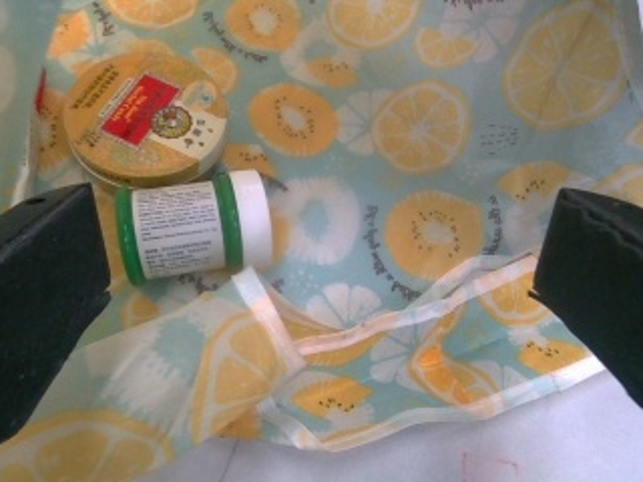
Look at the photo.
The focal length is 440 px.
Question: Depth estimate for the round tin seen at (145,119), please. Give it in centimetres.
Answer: 18.8 cm

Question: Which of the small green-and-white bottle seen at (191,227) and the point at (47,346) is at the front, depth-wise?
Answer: the point at (47,346)

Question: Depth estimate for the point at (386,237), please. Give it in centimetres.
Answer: 21.0 cm

